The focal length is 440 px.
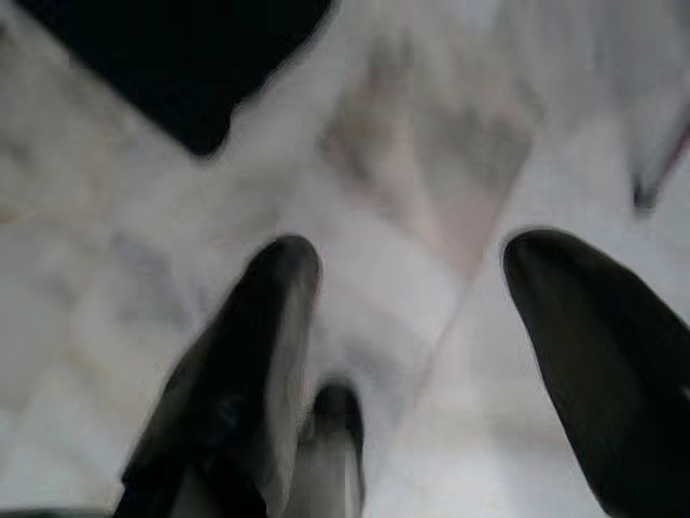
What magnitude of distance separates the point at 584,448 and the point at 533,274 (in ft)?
0.107

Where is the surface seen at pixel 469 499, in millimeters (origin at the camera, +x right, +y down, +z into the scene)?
(173, 340, 607)

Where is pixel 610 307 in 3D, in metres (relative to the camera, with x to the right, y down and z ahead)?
(0.041, 0.008, 0.067)

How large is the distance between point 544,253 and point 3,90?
3.660ft

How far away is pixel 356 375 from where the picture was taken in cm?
64.1

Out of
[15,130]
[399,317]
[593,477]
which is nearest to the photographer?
[593,477]

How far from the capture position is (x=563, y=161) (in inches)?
25.98

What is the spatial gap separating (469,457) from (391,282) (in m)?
0.270

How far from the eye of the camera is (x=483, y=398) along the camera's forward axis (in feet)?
2.044

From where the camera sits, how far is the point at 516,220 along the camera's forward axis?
65.3cm

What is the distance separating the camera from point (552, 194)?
25.75 inches

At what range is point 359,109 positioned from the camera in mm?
700

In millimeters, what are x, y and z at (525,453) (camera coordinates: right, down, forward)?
(252, 277, 609)

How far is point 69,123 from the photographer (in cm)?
85.1

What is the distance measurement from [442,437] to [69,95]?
0.927m

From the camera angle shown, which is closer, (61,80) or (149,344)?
(149,344)

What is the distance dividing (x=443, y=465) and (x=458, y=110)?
53.2 centimetres

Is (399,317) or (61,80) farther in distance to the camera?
(61,80)

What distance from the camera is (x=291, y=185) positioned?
694 mm

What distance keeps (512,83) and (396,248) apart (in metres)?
0.323

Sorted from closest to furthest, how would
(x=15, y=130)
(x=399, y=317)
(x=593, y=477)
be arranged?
(x=593, y=477)
(x=399, y=317)
(x=15, y=130)

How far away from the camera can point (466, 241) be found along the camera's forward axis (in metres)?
0.655
